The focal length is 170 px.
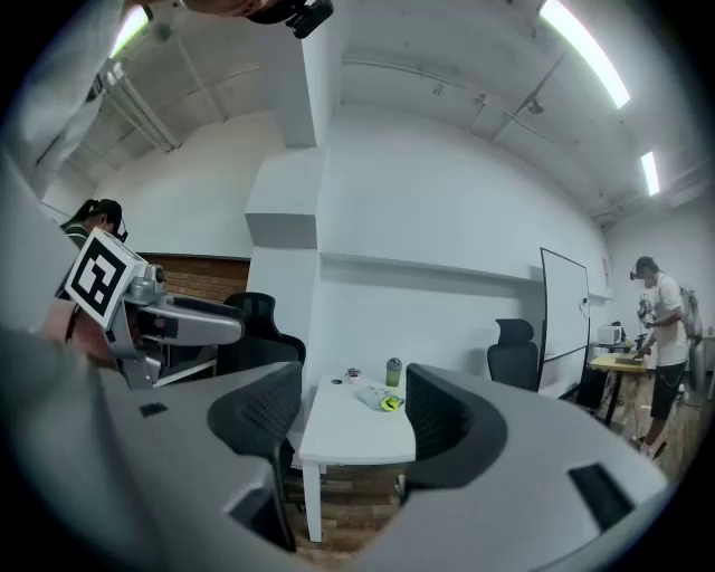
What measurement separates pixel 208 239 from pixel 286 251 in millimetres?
669

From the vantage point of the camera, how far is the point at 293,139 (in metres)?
0.823

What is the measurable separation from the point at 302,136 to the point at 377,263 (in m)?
0.935

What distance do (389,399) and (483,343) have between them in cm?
96.1

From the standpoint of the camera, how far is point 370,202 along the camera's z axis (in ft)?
3.371

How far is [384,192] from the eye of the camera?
105.0 centimetres

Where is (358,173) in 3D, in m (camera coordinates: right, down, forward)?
(0.007, -0.764, 1.064)

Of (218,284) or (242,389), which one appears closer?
(242,389)

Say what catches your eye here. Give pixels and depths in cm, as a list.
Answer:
- pouch (373, 396): 64.5 cm

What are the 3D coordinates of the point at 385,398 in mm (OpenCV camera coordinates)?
(118, 474, 606)

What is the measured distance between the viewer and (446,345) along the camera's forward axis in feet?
3.506

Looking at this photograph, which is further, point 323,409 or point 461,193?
point 461,193

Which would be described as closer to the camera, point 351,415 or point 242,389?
point 242,389

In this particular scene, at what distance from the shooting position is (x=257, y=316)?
0.650 meters

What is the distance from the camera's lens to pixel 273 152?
85.7 cm

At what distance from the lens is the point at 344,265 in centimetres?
111.7

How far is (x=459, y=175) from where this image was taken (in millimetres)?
1139

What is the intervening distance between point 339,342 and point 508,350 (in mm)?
1076
